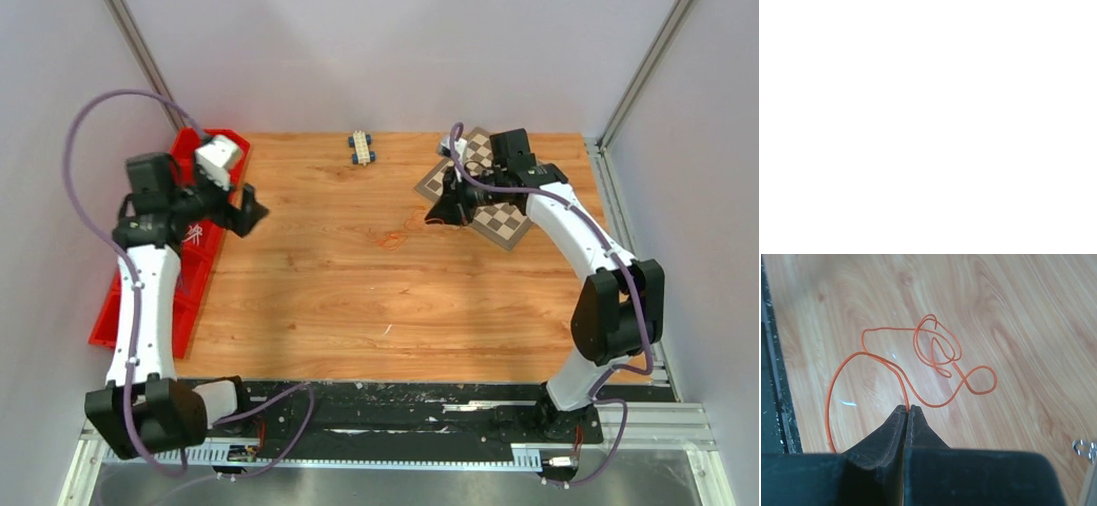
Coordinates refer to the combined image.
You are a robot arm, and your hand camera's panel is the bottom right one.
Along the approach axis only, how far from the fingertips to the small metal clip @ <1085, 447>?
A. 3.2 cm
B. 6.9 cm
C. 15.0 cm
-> A. 3.2 cm
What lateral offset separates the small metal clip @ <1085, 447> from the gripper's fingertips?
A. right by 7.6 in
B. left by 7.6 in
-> A. right by 7.6 in
